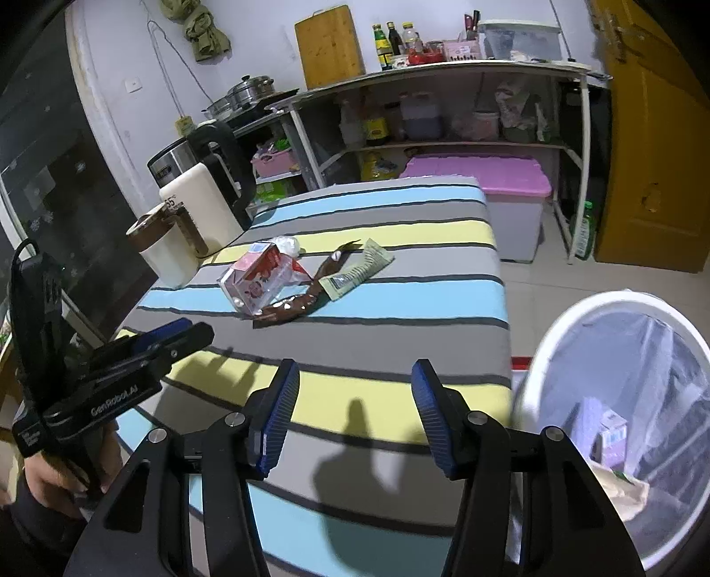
From where this photo was taken, how far away is point (420, 237) in centimetres?
=> Its depth is about 30.3 centimetres.
If you measured straight from point (178, 269) to point (301, 493) with a ruler, what would you get in centimetres?
=> roughly 39.9 centimetres
Point (466, 385) is how far from the camera in centimetres?
=> 17.1 centimetres, roughly.
Compare point (567, 402) with point (482, 219): which one is closer to the camera?
=> That would be point (567, 402).
how much further back is point (199, 256) compared to point (301, 493)
Answer in centimetres.
=> I'd say 30.9 centimetres.
I'm wondering how far point (466, 385) is from point (420, 237). Answer in centimetres.
=> 18.5 centimetres
Tell me the distance from the camera to point (178, 269). Answer in centimetres.
=> Point (178, 269) sits about 39.0 centimetres away.
What's the distance between point (199, 256) and point (482, 219) in centimetres?
=> It's about 47.6 centimetres.
